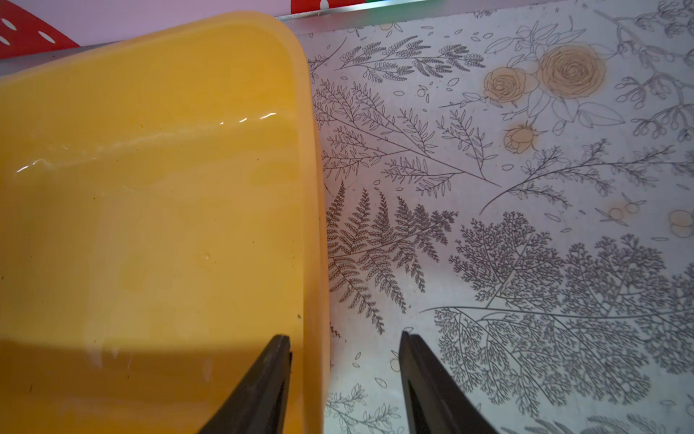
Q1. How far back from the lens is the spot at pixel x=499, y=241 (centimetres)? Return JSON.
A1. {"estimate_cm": 15.6}

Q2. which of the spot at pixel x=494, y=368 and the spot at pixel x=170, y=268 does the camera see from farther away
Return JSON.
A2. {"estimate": "spot at pixel x=170, y=268"}

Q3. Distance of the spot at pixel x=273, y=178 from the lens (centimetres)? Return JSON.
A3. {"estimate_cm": 19.0}

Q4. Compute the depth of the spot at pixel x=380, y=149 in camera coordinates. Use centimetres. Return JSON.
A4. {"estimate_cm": 18.5}

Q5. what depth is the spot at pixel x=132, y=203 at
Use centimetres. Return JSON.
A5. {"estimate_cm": 21.0}

